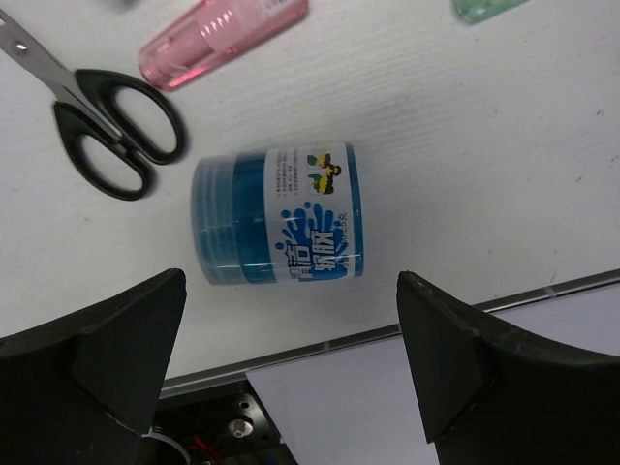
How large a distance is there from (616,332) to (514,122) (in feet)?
0.552

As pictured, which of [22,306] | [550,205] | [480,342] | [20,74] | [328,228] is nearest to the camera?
[480,342]

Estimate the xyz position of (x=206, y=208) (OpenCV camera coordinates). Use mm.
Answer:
(-40, -11, 159)

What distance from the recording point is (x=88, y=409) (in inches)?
3.32

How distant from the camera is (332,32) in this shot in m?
0.176

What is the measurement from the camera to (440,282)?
23.8 centimetres

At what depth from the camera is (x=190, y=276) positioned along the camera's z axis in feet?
0.792

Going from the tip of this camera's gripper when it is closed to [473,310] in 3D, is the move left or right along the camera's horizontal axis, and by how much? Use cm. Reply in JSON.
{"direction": "right", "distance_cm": 5.1}

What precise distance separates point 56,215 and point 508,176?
0.851ft

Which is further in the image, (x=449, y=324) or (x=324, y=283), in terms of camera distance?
(x=324, y=283)

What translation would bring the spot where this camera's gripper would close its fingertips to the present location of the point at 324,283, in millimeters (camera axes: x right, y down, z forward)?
(19, 13, 91)

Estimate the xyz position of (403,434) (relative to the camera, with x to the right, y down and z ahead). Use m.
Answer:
(0.081, 0.159, 0.303)

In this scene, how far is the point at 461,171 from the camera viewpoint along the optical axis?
20.5 cm

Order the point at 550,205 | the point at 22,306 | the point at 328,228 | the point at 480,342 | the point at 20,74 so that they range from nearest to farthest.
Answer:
1. the point at 480,342
2. the point at 328,228
3. the point at 20,74
4. the point at 550,205
5. the point at 22,306

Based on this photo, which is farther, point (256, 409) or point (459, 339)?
point (256, 409)

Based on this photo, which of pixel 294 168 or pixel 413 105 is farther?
pixel 413 105

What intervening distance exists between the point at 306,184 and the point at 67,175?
0.483ft

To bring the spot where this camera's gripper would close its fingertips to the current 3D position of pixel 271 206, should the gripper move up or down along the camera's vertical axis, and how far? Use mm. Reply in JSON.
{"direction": "up", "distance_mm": 29}

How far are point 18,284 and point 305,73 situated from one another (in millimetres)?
228

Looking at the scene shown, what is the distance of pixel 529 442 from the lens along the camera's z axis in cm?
6.5

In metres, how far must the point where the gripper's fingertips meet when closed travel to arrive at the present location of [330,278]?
0.028

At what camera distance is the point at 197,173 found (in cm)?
16.7

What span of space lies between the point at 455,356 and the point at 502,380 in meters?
0.021

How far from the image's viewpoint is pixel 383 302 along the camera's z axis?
0.808 feet

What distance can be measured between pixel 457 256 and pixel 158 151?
18.2cm

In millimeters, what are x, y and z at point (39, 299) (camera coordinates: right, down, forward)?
(-178, 43, 254)

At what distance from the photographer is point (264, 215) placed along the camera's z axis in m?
0.154
